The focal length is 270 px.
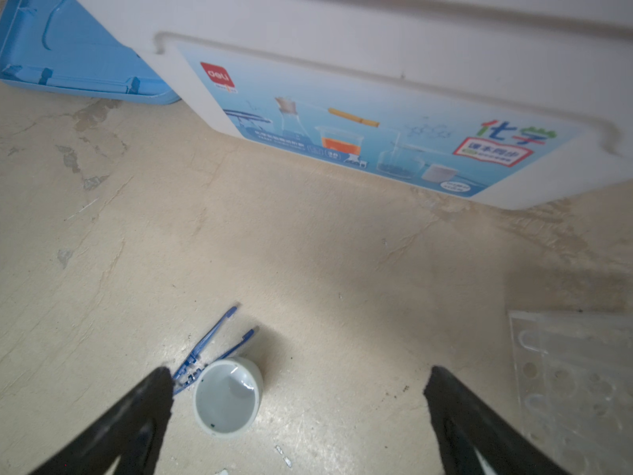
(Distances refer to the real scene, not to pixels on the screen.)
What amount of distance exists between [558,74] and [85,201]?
33.7 cm

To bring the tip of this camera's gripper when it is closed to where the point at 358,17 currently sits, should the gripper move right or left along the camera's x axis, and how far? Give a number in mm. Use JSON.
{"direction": "right", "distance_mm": 20}

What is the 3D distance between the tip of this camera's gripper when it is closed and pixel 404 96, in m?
0.115

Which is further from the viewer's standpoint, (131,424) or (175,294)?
(175,294)

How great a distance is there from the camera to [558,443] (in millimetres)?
187

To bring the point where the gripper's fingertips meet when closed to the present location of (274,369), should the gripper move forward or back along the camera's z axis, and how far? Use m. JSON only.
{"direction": "forward", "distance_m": 0.113}

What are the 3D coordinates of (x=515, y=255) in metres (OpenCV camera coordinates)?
(0.147, 0.012, 0.209)

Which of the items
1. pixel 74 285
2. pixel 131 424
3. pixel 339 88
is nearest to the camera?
pixel 131 424

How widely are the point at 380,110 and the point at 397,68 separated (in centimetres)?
2.8

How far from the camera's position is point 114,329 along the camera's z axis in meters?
0.222

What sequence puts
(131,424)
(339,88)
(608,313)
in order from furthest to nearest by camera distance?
(608,313) → (339,88) → (131,424)

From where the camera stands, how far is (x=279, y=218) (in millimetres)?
227

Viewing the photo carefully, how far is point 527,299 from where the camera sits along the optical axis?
0.669 ft

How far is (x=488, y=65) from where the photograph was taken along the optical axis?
0.087 m

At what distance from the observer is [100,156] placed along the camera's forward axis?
0.823 ft

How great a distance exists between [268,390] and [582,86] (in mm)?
227

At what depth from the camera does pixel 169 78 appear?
16.2 cm

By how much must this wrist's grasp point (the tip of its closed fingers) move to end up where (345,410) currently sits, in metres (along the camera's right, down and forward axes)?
(0.028, 0.069, 0.106)

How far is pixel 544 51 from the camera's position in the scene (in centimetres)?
7.8

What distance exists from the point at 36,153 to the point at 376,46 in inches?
13.90

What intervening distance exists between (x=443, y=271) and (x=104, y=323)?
0.938 feet

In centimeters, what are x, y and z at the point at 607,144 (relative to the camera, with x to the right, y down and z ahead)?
(11.1, -3.4, 11.0)

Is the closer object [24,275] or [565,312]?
[565,312]

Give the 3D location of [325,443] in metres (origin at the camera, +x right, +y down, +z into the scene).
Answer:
(0.005, 0.140, 0.198)

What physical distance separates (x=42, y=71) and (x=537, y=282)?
49.3cm

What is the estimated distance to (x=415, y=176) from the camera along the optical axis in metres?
0.192

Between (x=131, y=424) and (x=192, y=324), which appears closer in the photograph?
(x=131, y=424)
